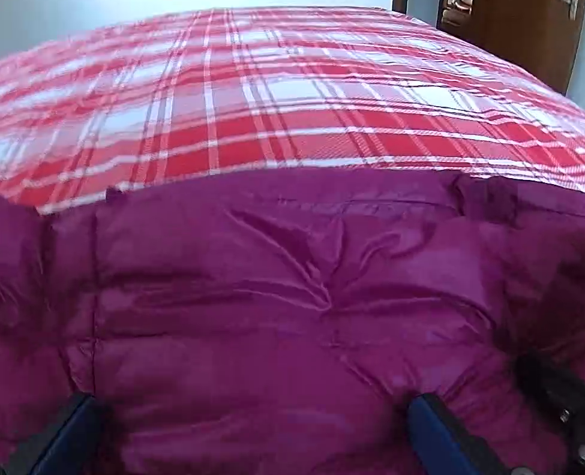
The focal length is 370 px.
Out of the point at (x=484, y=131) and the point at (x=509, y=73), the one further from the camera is the point at (x=509, y=73).
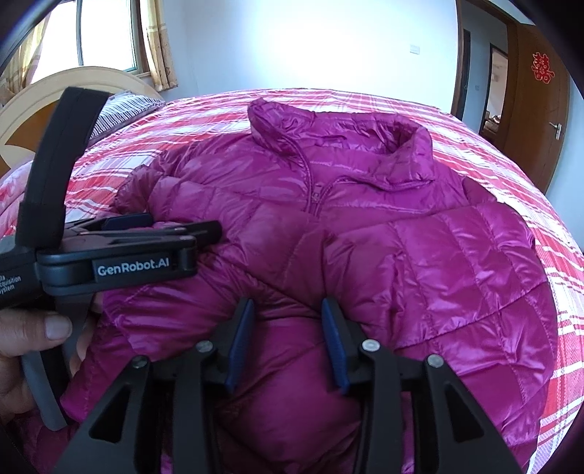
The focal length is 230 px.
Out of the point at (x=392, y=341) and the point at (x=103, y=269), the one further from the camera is the point at (x=392, y=341).
